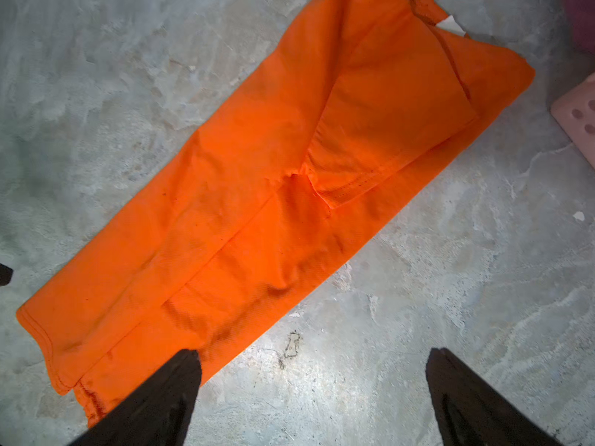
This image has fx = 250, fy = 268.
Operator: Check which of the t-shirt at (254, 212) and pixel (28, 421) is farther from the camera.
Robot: pixel (28, 421)
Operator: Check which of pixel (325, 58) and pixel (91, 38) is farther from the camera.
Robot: pixel (91, 38)
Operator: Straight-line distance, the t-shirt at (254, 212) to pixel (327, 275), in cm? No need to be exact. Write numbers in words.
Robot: ten centimetres
